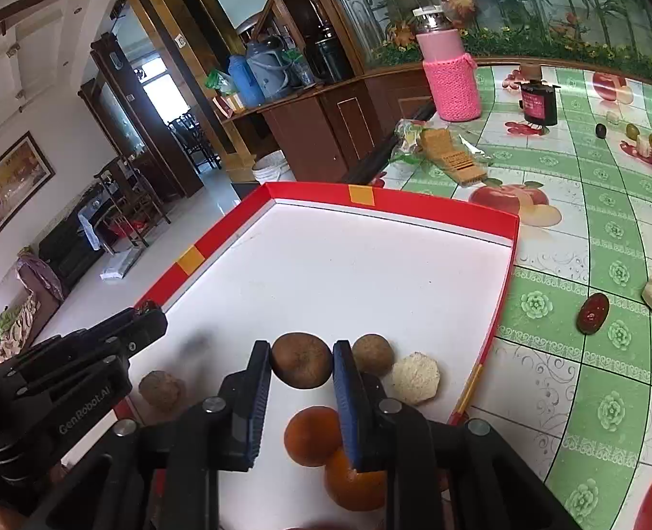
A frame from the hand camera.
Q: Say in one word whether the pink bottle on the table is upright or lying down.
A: Upright
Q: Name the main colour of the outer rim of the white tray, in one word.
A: Red
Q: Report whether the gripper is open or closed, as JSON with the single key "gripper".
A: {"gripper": "open"}
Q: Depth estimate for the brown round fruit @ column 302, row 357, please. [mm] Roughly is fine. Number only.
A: 108
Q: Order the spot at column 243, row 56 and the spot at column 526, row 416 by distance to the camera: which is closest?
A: spot at column 526, row 416
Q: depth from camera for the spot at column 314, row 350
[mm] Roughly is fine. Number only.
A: 110
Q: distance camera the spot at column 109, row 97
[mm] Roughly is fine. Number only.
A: 2883
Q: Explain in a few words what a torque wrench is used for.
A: Tightening bolts to a set torque
